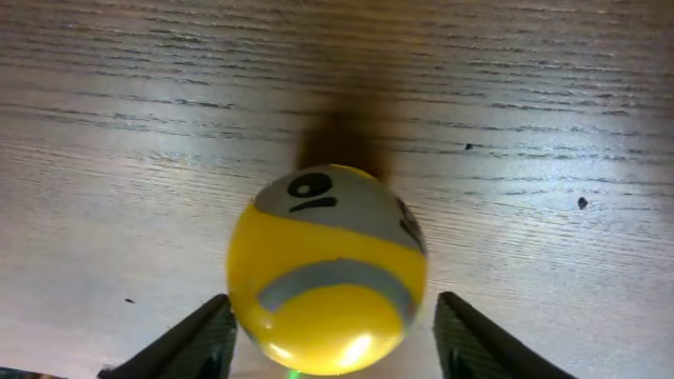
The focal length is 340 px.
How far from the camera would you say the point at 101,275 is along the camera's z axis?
0.199m

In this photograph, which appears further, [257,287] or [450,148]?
[450,148]

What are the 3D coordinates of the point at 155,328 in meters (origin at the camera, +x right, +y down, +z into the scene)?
(-0.133, 0.102, 0.248)

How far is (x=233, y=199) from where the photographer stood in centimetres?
13.5

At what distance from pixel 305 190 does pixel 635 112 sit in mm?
90

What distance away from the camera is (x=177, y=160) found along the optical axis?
124mm

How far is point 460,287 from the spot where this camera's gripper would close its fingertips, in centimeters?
8.6

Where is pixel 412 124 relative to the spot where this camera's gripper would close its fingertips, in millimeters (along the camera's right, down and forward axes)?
(23, -53, 6)

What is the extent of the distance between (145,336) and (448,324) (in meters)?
0.261

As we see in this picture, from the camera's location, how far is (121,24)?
9.2 centimetres

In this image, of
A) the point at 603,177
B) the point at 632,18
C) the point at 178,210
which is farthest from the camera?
the point at 178,210

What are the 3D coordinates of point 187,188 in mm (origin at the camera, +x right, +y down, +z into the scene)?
(-59, 0, 134)

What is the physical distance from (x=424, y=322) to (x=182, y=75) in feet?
0.541

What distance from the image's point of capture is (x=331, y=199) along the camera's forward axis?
0.282 feet

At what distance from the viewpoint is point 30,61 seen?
0.341 ft

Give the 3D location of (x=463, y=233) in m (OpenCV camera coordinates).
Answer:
(0.048, 0.017, 0.131)

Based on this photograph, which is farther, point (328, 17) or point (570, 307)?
point (570, 307)

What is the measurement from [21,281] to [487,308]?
0.933 ft

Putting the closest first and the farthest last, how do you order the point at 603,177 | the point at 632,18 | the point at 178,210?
the point at 632,18 < the point at 603,177 < the point at 178,210

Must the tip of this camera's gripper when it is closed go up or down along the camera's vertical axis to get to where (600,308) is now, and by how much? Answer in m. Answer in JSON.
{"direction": "down", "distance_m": 0.021}

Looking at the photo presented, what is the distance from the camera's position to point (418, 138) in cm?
10.4

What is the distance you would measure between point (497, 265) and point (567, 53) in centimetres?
8.9

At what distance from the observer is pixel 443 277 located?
153mm

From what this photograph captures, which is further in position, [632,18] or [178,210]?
[178,210]

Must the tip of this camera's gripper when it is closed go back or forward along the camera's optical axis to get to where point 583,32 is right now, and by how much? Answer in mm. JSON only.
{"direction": "back", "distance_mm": 17}

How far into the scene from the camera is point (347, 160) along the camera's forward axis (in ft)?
0.374

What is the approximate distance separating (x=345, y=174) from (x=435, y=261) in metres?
0.073
